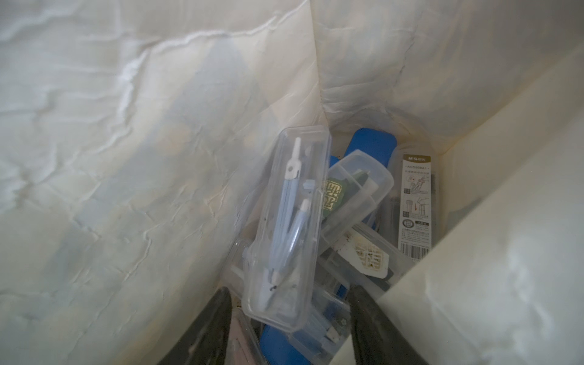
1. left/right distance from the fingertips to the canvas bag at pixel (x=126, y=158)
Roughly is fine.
I'd say 7 cm left.
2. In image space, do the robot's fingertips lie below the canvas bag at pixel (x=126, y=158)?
Yes.
